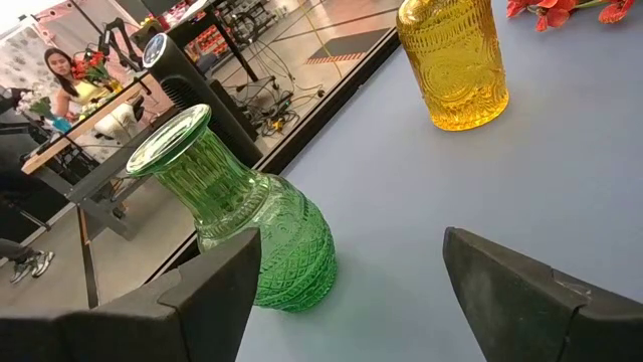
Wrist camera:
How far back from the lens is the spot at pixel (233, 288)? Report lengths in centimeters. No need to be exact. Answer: 8 cm
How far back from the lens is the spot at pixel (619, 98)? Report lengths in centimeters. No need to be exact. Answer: 21 cm
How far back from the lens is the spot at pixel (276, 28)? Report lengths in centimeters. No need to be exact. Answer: 480 cm
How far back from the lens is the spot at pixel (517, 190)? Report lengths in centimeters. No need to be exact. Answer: 20 cm
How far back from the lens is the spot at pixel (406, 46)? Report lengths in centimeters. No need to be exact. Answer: 24 cm
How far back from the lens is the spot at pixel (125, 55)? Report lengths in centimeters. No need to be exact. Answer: 249 cm
